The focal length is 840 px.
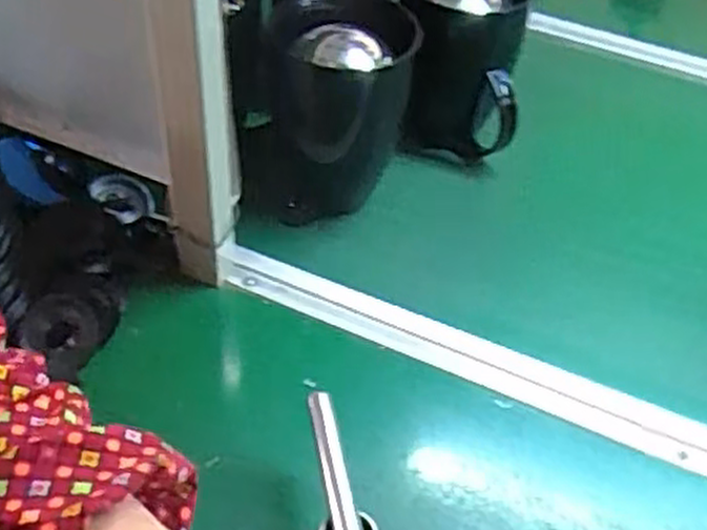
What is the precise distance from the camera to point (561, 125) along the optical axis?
106.9 centimetres

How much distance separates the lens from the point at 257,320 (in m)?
0.718

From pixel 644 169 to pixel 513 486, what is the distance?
599 mm

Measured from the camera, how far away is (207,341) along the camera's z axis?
0.698 metres

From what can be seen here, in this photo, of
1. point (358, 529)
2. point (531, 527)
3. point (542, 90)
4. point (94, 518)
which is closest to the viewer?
point (94, 518)

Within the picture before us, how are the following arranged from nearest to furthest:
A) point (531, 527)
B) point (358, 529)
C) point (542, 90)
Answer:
point (358, 529)
point (531, 527)
point (542, 90)

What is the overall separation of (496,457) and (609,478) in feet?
0.277

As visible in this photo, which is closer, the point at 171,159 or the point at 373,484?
the point at 373,484

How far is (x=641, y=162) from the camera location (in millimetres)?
1087

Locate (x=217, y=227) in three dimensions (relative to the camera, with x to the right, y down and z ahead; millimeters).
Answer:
(-112, -31, 690)

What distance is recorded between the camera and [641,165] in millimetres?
1089

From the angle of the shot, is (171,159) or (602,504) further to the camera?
(171,159)

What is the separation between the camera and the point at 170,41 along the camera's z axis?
1.978 feet

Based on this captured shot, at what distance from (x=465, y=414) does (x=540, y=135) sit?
0.527 meters

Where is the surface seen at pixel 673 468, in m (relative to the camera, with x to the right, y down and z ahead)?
(0.245, 0.155, 0.654)

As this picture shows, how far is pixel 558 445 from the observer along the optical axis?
66.1 centimetres

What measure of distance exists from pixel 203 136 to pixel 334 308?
0.628 ft

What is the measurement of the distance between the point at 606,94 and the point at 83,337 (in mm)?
703

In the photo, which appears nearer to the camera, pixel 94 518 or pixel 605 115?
pixel 94 518

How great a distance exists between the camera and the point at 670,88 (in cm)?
104.1

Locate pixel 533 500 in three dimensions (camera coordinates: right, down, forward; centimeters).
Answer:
(13.2, 17.2, 62.9)

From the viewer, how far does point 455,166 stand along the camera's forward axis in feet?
2.848

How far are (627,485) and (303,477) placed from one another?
24.2cm
